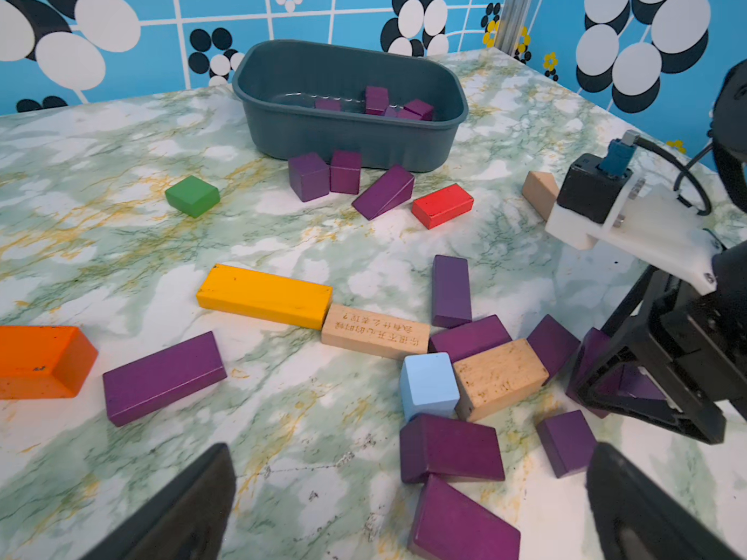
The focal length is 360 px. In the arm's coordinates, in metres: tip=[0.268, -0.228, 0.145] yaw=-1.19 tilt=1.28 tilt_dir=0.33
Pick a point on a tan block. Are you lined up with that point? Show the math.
Tan block: at (502, 374)
Going straight down, the gripper lands at: (365, 557)
Gap right in the picture ≈ 0.080 m
Gap up in the picture ≈ 0.085 m
Picture right, in the arm's axes = (cos(yaw), sin(yaw)) = (cos(-1.19), sin(-1.19)) = (0.372, -0.928)
Picture up, in the arm's axes = (-sin(yaw), cos(yaw)) = (0.928, 0.372)
Move = gap right × picture right + gap up × picture up = 0.080 × (0.372, -0.928) + 0.085 × (0.928, 0.372) = (0.109, -0.043) m
Goal = tip + move = (0.268, -0.228) + (0.109, -0.043) = (0.377, -0.271) m
Length of the move = √(0.109² + (-0.043)²) = 0.117 m
Lined up (within 0.02 m)? 0.117 ≥ 0.02, so no
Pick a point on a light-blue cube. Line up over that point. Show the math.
Light-blue cube: at (427, 374)
Going straight down, the gripper lands at: (365, 557)
Gap right in the picture ≈ 0.030 m
Gap up in the picture ≈ 0.082 m
Picture right, in the arm's axes = (cos(yaw), sin(yaw)) = (cos(-1.19), sin(-1.19)) = (0.372, -0.928)
Picture up, in the arm's axes = (-sin(yaw), cos(yaw)) = (0.928, 0.372)
Move = gap right × picture right + gap up × picture up = 0.030 × (0.372, -0.928) + 0.082 × (0.928, 0.372) = (0.087, 0.003) m
Goal = tip + move = (0.268, -0.228) + (0.087, 0.003) = (0.355, -0.225) m
Length of the move = √(0.087² + 0.003²) = 0.087 m
Lined up already (within 0.02 m)? 0.087 ≥ 0.02, so no
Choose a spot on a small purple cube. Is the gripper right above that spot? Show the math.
Small purple cube: at (567, 439)
Going straight down, the gripper lands at: (365, 557)
Gap right in the picture ≈ 0.121 m
Gap up in the picture ≈ 0.055 m
Picture right, in the arm's axes = (cos(yaw), sin(yaw)) = (cos(-1.19), sin(-1.19)) = (0.372, -0.928)
Picture up, in the arm's axes = (-sin(yaw), cos(yaw)) = (0.928, 0.372)
Move = gap right × picture right + gap up × picture up = 0.121 × (0.372, -0.928) + 0.055 × (0.928, 0.372) = (0.096, -0.092) m
Goal = tip + move = (0.268, -0.228) + (0.096, -0.092) = (0.364, -0.320) m
Length of the move = √(0.096² + (-0.092)²) = 0.133 m
Lined up (within 0.02 m)? 0.133 ≥ 0.02, so no
